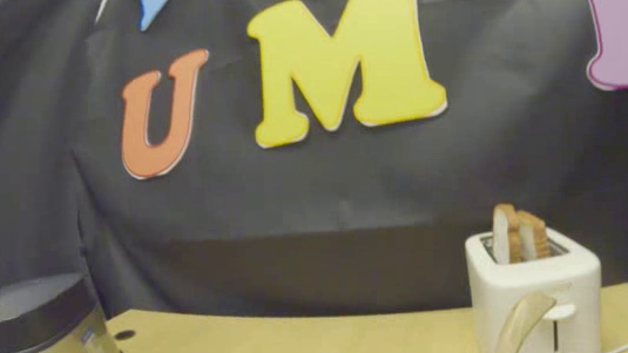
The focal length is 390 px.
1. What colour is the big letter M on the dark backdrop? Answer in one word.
Yellow
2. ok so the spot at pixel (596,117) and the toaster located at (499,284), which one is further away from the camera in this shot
spot at pixel (596,117)
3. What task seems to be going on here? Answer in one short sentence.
Slices of bread seem to be getting toasted.
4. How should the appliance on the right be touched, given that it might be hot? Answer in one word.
Carefully
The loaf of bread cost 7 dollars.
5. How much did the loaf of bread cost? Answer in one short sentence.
The loaf of bread cost 7 dollars.
